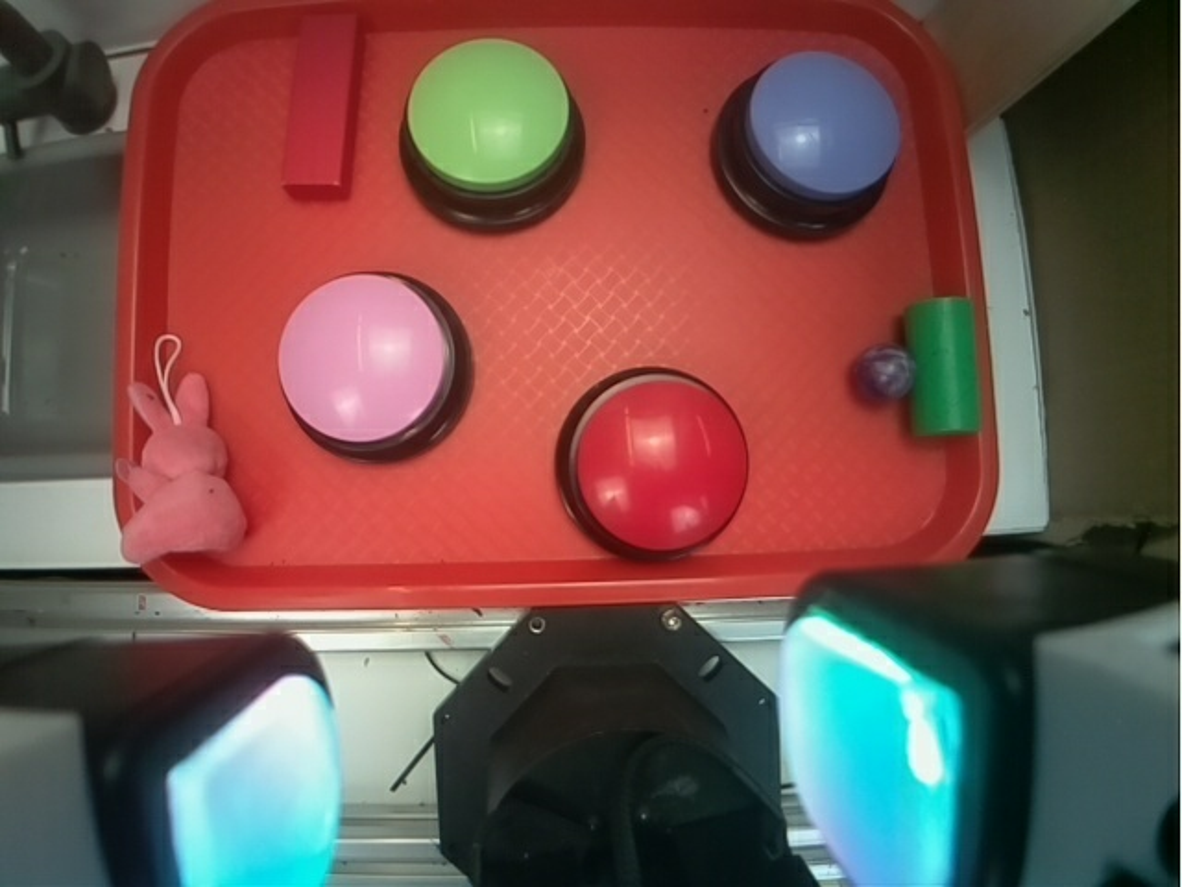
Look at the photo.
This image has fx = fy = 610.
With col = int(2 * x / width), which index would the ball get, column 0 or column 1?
Column 1.

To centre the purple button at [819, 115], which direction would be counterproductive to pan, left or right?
Left.

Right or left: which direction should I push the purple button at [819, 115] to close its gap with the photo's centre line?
Left.

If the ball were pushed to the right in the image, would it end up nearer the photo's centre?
No.

